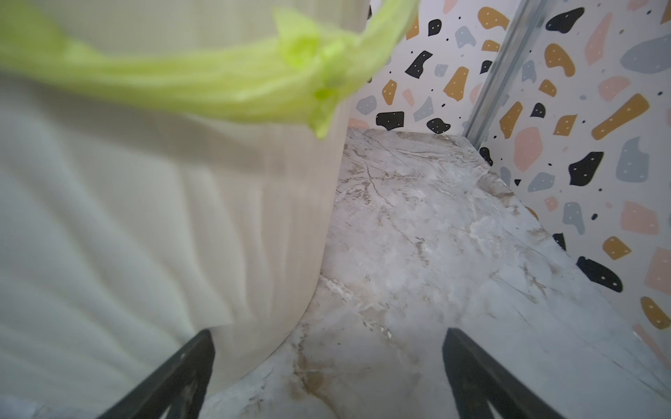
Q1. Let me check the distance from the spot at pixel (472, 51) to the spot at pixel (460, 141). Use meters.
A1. Somewhere around 0.138 meters.

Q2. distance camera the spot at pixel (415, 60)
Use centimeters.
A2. About 40.5 centimeters.

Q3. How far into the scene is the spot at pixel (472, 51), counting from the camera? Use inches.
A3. That's 15.7 inches.

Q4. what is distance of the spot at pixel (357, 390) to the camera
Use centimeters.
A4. 15.2 centimeters.

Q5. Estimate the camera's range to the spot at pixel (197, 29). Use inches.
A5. About 2.0 inches from the camera.

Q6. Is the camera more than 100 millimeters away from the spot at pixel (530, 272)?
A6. yes

